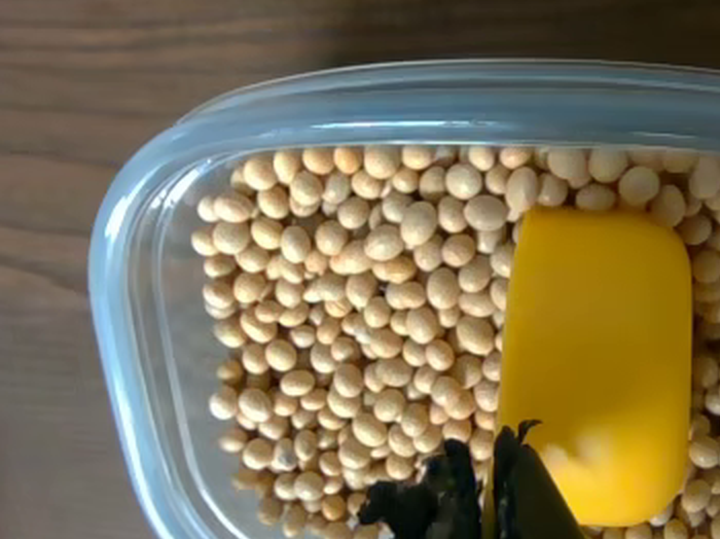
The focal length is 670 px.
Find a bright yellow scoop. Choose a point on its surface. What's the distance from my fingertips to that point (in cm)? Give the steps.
Where the fingertips would meet: pixel (461, 509), depth ≈ 9.5 cm
Bright yellow scoop: pixel (599, 317), depth ≈ 11.7 cm
Ahead = object depth - fingertip depth = 11.7 - 9.5 = 2.2 cm
Right of the fingertips ≈ 2.4 cm
Down from the fingertips ≈ -2.5 cm
Total distance = √(ahead² + right² + down²) = √(2.2² + 2.4² + (-2.5)²) = 4.1 cm
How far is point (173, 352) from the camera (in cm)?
14.2
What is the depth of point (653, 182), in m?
0.12
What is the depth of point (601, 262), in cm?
11.9
